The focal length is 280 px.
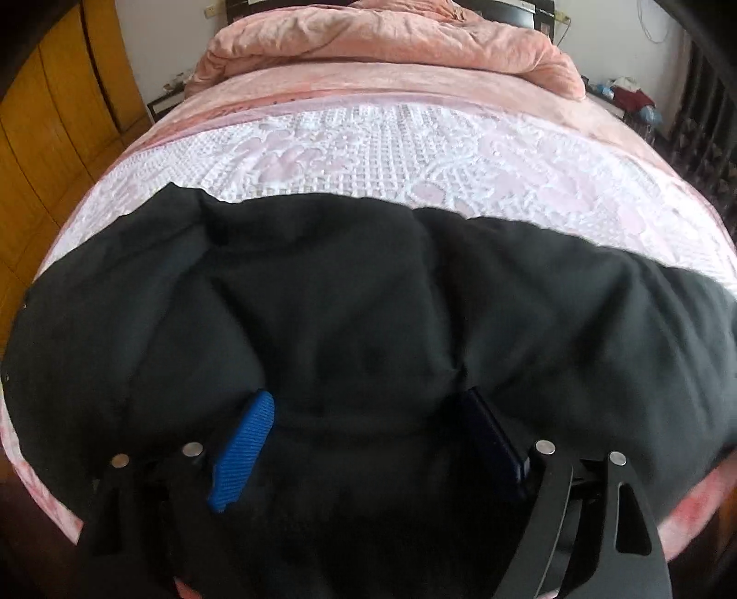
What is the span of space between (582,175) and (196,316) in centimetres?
40.4

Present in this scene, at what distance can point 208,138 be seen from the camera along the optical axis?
0.31 metres

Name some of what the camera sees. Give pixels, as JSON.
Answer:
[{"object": "wooden wardrobe", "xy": [50, 138]}, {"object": "bunched pink quilt", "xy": [392, 41]}]

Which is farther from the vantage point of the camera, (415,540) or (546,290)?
(546,290)

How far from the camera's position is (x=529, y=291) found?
0.12 metres

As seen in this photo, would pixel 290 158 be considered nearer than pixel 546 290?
No

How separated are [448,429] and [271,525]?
81 millimetres

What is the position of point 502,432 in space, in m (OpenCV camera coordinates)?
(0.045, 0.040, 0.081)

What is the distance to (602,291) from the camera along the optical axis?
0.359 feet

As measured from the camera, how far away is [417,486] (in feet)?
0.30

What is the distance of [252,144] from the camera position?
0.907 ft

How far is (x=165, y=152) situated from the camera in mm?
312

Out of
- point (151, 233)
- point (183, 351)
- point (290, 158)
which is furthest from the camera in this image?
point (290, 158)

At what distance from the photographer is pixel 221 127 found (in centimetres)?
32.4

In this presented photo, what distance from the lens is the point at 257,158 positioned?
255 mm

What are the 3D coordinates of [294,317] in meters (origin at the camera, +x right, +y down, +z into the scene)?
(-0.032, 0.002, 0.119)

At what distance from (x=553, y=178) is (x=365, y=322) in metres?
0.27

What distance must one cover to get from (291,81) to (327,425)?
70.0 centimetres
